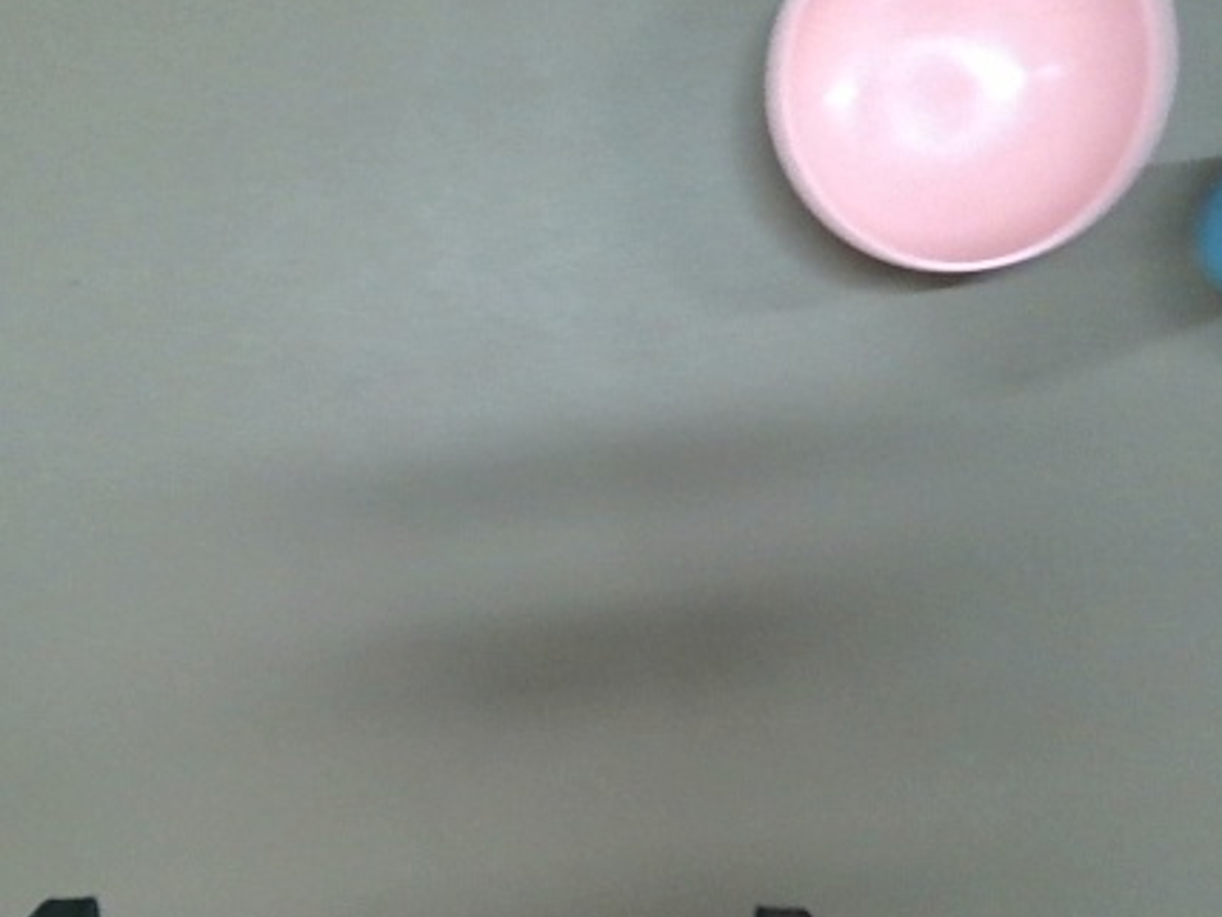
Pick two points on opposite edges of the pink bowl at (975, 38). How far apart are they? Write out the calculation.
Physical size ~ 13.9 cm
Edges: (769, 68), (1174, 68)
Size in pixels = 1174 - 769 = 405 px
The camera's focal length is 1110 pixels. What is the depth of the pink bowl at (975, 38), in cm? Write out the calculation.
Distance from the camera = focal length * physical size / size in pixels = 1110 * 13.9 / 405 = 38.1 cm
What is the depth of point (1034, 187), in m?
0.418
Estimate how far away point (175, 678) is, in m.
0.504
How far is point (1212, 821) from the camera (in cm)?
48.0
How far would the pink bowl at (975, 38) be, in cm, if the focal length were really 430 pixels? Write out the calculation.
Distance from the camera = focal length * physical size / size in pixels = 430 * 13.9 / 405 = 14.8 cm
